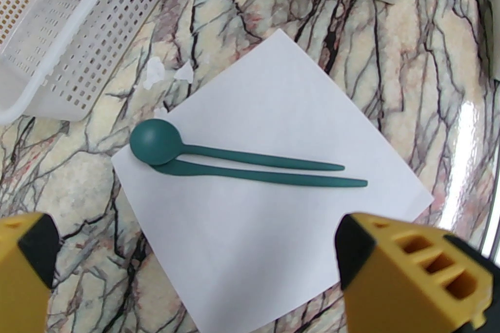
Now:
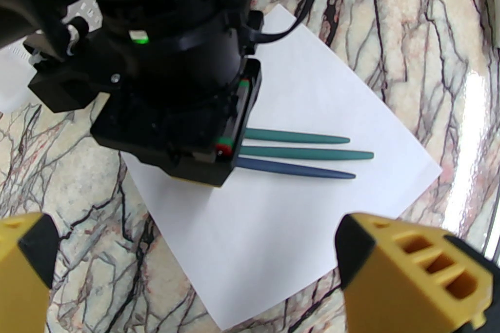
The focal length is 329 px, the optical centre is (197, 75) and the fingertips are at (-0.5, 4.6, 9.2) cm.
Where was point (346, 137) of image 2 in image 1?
[340, 164]
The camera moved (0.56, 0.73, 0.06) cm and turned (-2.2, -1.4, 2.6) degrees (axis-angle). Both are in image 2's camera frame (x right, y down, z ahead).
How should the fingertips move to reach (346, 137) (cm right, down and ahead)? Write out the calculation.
In image 1: (340, 164)
Lens distortion: small
Without the rotation = (340, 164) rotated by (2.2, 1.4, -2.6) degrees = (352, 145)
Parallax in y = 145 - 137 = 8 px, too small to triangulate
Depth ~ 21.2 cm
Right of the camera ~ 10.6 cm
Down from the camera ~ 4.4 cm
From the fingertips = (right, down, depth) - fingertips = (10.6, 4.4, 21.2) - (-0.5, 4.6, 9.2) = (11.1, -0.2, 12.0) cm
Would closing now pinch that exact spot? no
